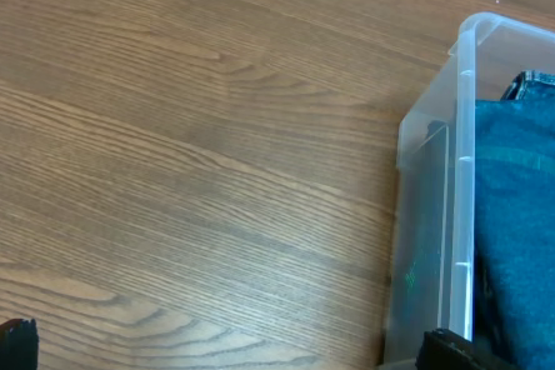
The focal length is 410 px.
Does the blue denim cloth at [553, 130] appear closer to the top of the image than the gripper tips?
yes
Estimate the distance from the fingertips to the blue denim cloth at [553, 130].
365 millimeters
